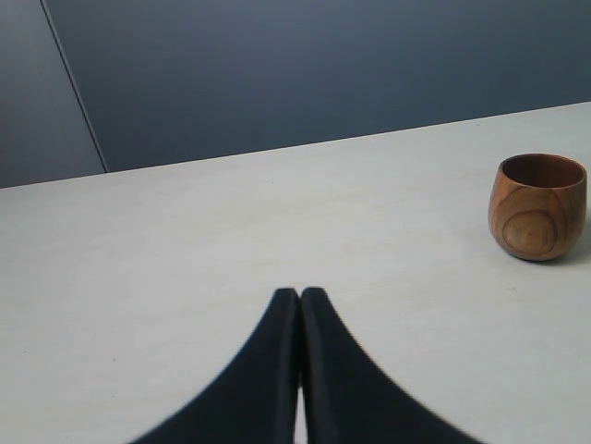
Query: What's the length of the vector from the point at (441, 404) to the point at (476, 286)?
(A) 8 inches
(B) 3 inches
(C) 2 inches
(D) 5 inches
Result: (D) 5 inches
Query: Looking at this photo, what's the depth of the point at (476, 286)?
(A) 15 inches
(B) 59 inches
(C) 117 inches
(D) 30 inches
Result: (A) 15 inches
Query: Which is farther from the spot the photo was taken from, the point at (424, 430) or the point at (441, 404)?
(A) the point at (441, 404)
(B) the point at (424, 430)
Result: (A) the point at (441, 404)
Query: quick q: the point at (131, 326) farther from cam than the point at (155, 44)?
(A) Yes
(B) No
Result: (B) No
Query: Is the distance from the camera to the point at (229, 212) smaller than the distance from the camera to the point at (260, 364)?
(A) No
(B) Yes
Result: (A) No
